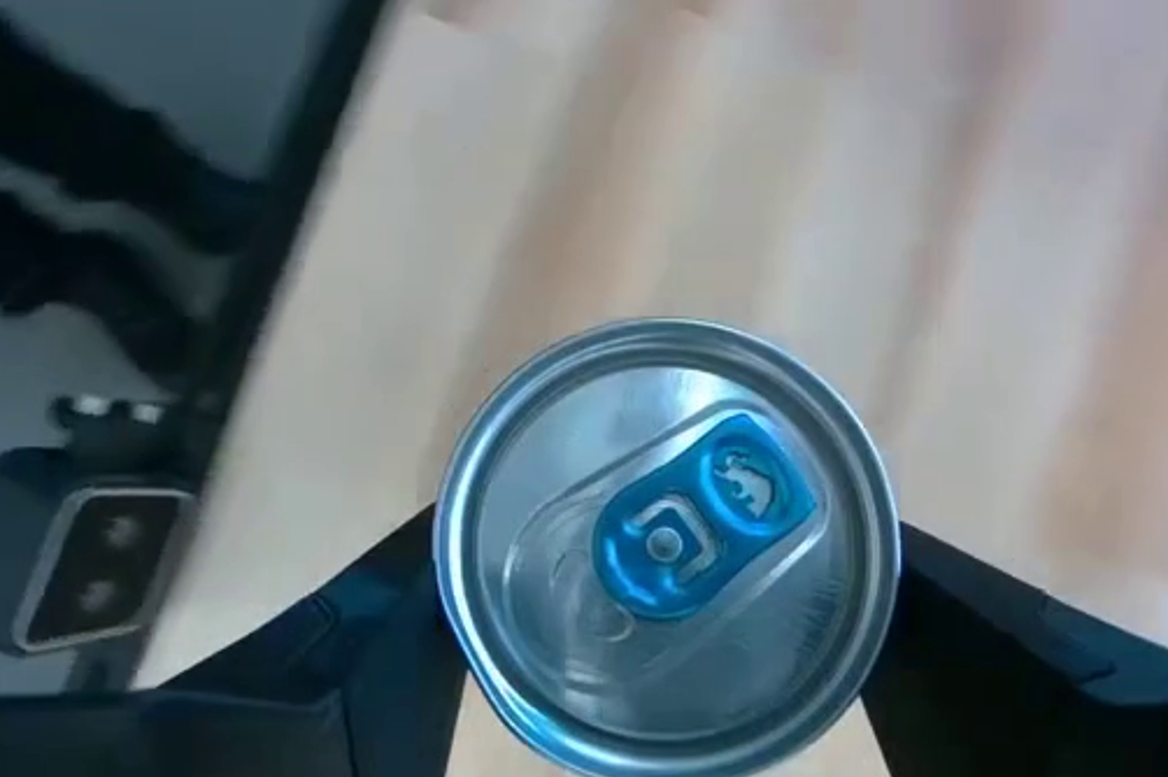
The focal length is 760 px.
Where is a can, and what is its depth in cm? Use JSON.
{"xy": [666, 526], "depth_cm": 8.5}
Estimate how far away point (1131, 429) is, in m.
0.216
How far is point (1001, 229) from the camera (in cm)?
22.4
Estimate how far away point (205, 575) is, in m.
0.235
